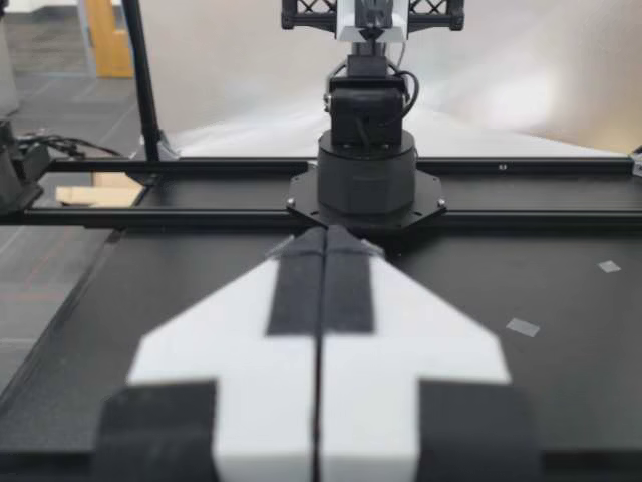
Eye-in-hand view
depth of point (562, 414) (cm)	53
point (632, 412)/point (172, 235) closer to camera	point (632, 412)
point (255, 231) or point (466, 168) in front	point (255, 231)
